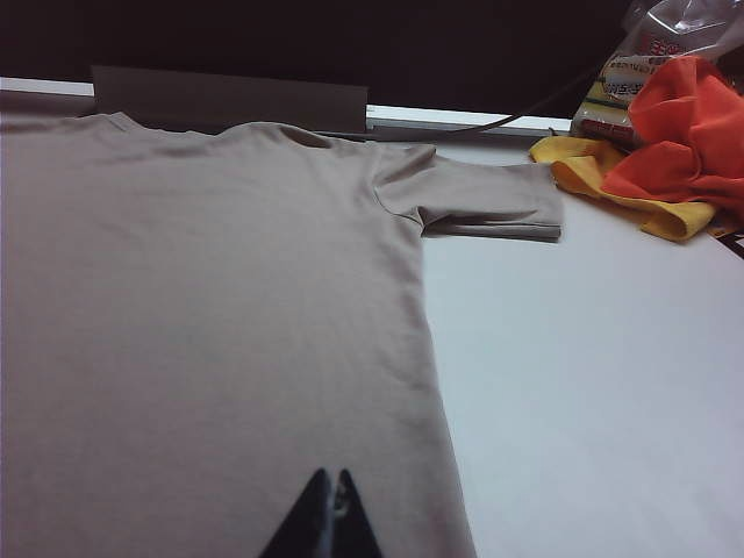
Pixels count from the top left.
Looking at the image, is the cloth at pixel 215,331 situated on the gripper's left or right?
A. left
B. right
A
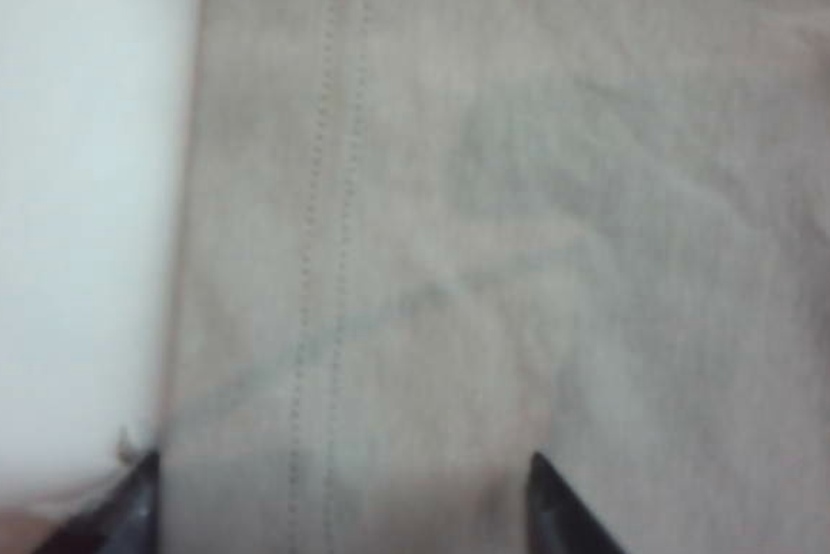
Looking at the image, is the beige cloth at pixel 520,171 situated on the gripper's left or right?
A. right
B. left
A
